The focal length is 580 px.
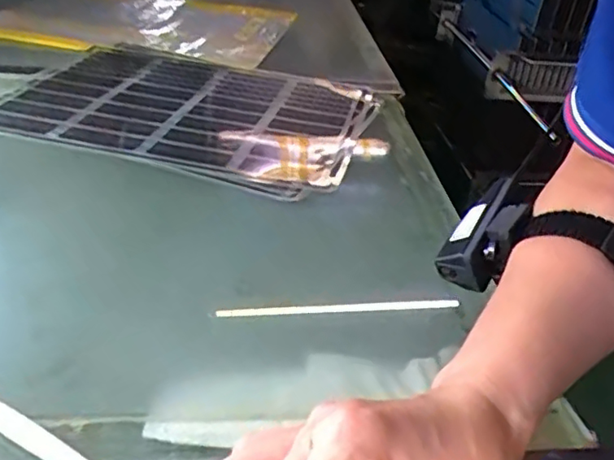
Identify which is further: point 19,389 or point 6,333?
point 6,333

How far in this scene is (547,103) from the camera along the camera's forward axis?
107.6 cm

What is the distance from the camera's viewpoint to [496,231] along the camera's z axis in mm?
328

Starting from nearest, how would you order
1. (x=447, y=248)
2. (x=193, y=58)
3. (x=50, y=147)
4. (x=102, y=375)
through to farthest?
(x=102, y=375) < (x=447, y=248) < (x=50, y=147) < (x=193, y=58)

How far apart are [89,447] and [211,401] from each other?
6.1cm

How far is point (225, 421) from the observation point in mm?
282

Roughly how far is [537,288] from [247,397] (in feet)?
0.52

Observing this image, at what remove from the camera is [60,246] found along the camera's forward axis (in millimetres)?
401

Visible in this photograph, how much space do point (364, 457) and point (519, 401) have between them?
0.08 meters

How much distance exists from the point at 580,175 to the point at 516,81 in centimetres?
77.2

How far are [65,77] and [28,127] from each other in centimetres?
13.0

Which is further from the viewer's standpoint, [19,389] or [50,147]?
[50,147]

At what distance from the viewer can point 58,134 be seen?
0.53 m

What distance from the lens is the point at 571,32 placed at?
1033 millimetres

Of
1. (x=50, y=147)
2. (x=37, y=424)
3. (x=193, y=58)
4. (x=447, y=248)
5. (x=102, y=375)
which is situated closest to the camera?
(x=37, y=424)

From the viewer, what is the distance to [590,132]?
305mm

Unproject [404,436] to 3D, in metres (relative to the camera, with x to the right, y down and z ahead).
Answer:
(0.034, 0.073, 0.199)

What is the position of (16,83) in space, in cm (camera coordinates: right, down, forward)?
(-29.6, -14.9, 61.4)

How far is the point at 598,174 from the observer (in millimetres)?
317

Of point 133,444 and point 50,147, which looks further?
point 50,147

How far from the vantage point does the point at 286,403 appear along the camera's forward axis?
29.6cm

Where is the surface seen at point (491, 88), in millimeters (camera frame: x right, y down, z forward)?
(338, -259, 1062)

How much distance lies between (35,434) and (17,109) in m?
0.39
